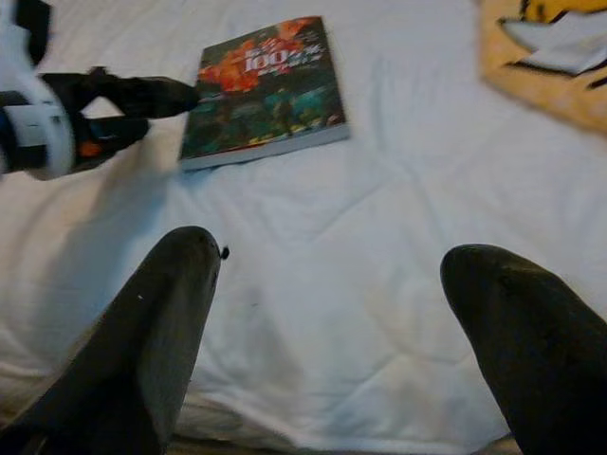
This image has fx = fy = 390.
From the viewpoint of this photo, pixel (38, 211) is 33.5 cm away.
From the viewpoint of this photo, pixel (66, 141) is 22.8 cm away.
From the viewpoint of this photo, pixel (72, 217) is 32.2 cm away.
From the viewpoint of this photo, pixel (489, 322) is 8.1 cm away.
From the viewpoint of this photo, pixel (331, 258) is 25.6 cm away.
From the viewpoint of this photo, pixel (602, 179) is 24.2 cm away.
